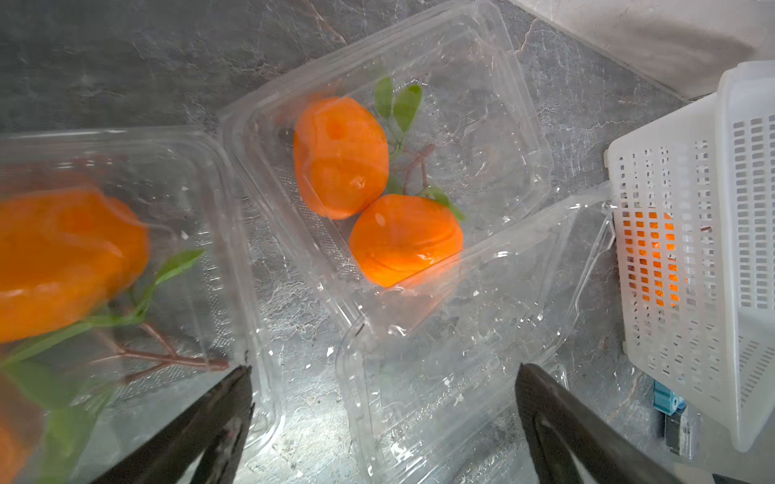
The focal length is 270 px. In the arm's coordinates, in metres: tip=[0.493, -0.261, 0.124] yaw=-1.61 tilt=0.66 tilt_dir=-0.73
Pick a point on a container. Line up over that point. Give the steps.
Container: at (162, 168)
Where the gripper would land: (320, 313)
Offset right in the picture: about -0.086 m
Offset up in the picture: about 0.085 m
Picture right, in the arm's axes = (cos(yaw), sin(yaw)) = (cos(-1.61), sin(-1.61)) = (-0.039, -0.999)
Picture up, in the arm's axes = (-sin(yaw), cos(yaw)) = (0.999, -0.039)
Move = offset right * picture right + offset up * picture up = -0.086 * (-0.039, -0.999) + 0.085 * (0.999, -0.039) = (0.088, 0.083) m
Goal = tip + move = (0.493, -0.261) + (0.088, 0.083) = (0.581, -0.178) m
Length of the move = sqrt(0.088^2 + 0.083^2) = 0.121 m
Lined up before the move (within 0.02 m)? 0.121 >= 0.02, so no
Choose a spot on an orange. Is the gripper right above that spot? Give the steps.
Orange: at (340, 142)
Where the gripper would land: (320, 313)
Offset right in the picture: about -0.004 m
Offset up in the picture: about 0.093 m
Picture right, in the arm's axes = (cos(yaw), sin(yaw)) = (cos(-1.61), sin(-1.61)) = (-0.039, -0.999)
Picture up, in the arm's axes = (-sin(yaw), cos(yaw)) = (0.999, -0.039)
Move = offset right * picture right + offset up * picture up = -0.004 * (-0.039, -0.999) + 0.093 * (0.999, -0.039) = (0.093, 0.000) m
Goal = tip + move = (0.493, -0.261) + (0.093, 0.000) = (0.586, -0.261) m
Length of the move = sqrt(0.093^2 + 0.000^2) = 0.093 m
Lined up (within 0.02 m)? 0.093 >= 0.02, so no
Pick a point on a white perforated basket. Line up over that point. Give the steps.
White perforated basket: at (690, 167)
Where the gripper would land: (320, 313)
Offset right in the picture: about 0.321 m
Offset up in the picture: about 0.108 m
Picture right, in the arm's axes = (cos(yaw), sin(yaw)) = (cos(-1.61), sin(-1.61)) = (-0.039, -0.999)
Picture up, in the arm's axes = (-sin(yaw), cos(yaw)) = (0.999, -0.039)
Move = offset right * picture right + offset up * picture up = 0.321 * (-0.039, -0.999) + 0.108 * (0.999, -0.039) = (0.095, -0.325) m
Goal = tip + move = (0.493, -0.261) + (0.095, -0.325) = (0.588, -0.586) m
Length of the move = sqrt(0.095^2 + (-0.325)^2) = 0.339 m
Lined up before the move (within 0.02 m)? 0.339 >= 0.02, so no
